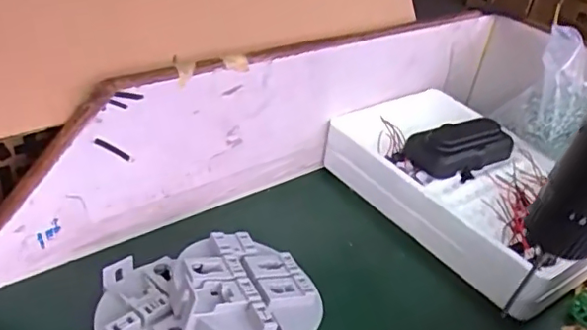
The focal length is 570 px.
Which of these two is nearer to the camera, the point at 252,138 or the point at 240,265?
the point at 240,265

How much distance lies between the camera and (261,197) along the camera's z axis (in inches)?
20.40

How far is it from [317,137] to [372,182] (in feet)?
0.296

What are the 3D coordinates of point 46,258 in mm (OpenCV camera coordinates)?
(-173, 65, 401)

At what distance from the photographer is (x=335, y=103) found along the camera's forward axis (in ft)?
1.756

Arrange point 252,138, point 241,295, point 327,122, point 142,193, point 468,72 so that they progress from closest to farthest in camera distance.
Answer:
point 241,295, point 142,193, point 252,138, point 327,122, point 468,72

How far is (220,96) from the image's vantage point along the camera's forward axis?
430 mm

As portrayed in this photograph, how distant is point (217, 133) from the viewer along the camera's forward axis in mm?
450

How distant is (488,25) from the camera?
2.107 ft

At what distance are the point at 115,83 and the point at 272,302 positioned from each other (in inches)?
6.82

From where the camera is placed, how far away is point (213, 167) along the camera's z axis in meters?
0.465

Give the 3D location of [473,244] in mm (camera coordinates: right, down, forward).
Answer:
(140, 62, 443)

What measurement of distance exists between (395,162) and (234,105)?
158 millimetres

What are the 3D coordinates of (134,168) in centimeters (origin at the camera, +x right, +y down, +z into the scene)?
(-11.4, 0.2, 41.1)

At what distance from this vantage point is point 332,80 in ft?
1.691

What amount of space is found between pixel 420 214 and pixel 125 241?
0.234 metres

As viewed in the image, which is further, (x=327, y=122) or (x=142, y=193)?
(x=327, y=122)

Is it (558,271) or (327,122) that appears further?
(327,122)

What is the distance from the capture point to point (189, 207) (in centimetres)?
47.1

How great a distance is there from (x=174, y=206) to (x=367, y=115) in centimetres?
21.5

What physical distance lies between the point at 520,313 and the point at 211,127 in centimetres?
26.6

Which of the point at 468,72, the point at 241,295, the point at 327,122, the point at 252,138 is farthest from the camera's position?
the point at 468,72

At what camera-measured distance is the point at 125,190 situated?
1.365 feet
